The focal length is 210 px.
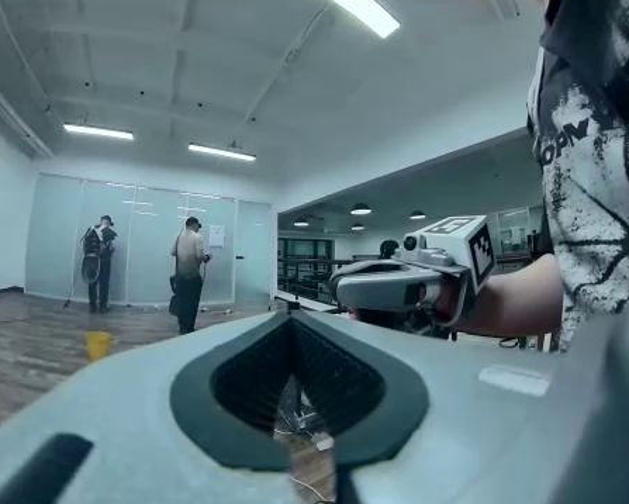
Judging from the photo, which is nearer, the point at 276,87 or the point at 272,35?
the point at 272,35

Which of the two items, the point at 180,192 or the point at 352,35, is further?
the point at 180,192

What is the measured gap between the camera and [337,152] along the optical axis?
371.8 centimetres

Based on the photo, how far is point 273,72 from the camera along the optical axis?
252.9 centimetres

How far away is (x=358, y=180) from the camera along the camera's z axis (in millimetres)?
3378

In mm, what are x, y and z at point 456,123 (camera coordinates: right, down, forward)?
(1743, -1425, 2019)

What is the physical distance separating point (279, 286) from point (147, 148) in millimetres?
4875

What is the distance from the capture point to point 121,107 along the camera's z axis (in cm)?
232.8

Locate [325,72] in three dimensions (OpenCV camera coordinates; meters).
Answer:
(0.263, -2.797, 2.631)

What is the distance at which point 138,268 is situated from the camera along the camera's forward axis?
3.538 metres

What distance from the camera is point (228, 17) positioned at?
59.63 inches

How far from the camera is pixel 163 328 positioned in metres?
2.766

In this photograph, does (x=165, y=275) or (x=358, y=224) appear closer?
(x=165, y=275)

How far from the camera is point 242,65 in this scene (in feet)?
7.742

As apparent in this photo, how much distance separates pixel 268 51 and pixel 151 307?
5.110 metres

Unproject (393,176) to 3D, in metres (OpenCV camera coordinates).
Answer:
(1.189, -1.075, 2.957)

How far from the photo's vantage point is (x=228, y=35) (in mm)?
1794

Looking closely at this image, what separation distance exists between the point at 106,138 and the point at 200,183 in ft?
8.172

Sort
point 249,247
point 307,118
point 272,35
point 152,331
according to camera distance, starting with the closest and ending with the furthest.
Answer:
point 272,35 < point 152,331 < point 307,118 < point 249,247

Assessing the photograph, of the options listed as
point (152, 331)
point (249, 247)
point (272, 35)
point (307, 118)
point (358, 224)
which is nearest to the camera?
point (272, 35)

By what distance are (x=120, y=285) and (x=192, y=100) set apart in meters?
3.979

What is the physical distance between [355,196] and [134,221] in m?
5.310

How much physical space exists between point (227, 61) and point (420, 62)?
9.402ft
